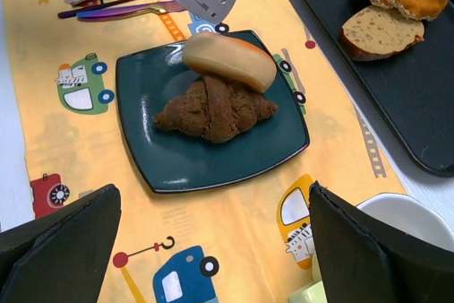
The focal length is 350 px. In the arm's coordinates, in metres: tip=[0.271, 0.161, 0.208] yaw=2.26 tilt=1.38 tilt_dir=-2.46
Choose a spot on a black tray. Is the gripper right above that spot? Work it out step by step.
Black tray: pixel (445, 93)
Going straight down, the gripper lands at: (204, 272)
Offset right in the picture ≈ 0.287 m
Offset up in the picture ≈ 0.217 m
Picture right, in the arm's axes = (cos(yaw), sin(yaw)) = (cos(2.26), sin(2.26)) = (-0.636, 0.772)
Picture up, in the arm's axes = (-sin(yaw), cos(yaw)) = (-0.772, -0.636)
Move = offset right × picture right + offset up × picture up = 0.287 × (-0.636, 0.772) + 0.217 × (-0.772, -0.636) = (-0.350, 0.084) m
Target = tip + move = (0.271, 0.161) + (-0.350, 0.084) = (-0.079, 0.245) m
Distance to move = √((-0.350)² + 0.084²) = 0.360 m
Lined up (within 0.02 m)? 0.360 ≥ 0.02, so no
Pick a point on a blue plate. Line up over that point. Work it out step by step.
Blue plate: pixel (176, 162)
Going straight down, the gripper lands at: (204, 272)
Offset right in the picture ≈ -0.031 m
Offset up in the picture ≈ 0.101 m
Picture right, in the arm's axes = (cos(yaw), sin(yaw)) = (cos(2.26), sin(2.26)) = (-0.636, 0.772)
Picture up, in the arm's axes = (-sin(yaw), cos(yaw)) = (-0.772, -0.636)
Move = offset right × picture right + offset up × picture up = -0.031 × (-0.636, 0.772) + 0.101 × (-0.772, -0.636) = (-0.058, -0.088) m
Target = tip + move = (0.271, 0.161) + (-0.058, -0.088) = (0.213, 0.073) m
Distance to move = √((-0.058)² + (-0.088)²) = 0.105 m
Lined up before the move (within 0.02 m)? 0.105 ≥ 0.02, so no
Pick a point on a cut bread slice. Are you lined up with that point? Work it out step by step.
Cut bread slice: pixel (377, 33)
Going straight down, the gripper lands at: (204, 272)
Offset right in the picture ≈ 0.203 m
Offset up in the picture ≈ 0.285 m
Picture right, in the arm's axes = (cos(yaw), sin(yaw)) = (cos(2.26), sin(2.26)) = (-0.636, 0.772)
Picture up, in the arm's axes = (-sin(yaw), cos(yaw)) = (-0.772, -0.636)
Move = offset right × picture right + offset up × picture up = 0.203 × (-0.636, 0.772) + 0.285 × (-0.772, -0.636) = (-0.349, -0.025) m
Target = tip + move = (0.271, 0.161) + (-0.349, -0.025) = (-0.078, 0.136) m
Distance to move = √((-0.349)² + (-0.025)²) = 0.350 m
Lined up (within 0.02 m)? 0.350 ≥ 0.02, so no
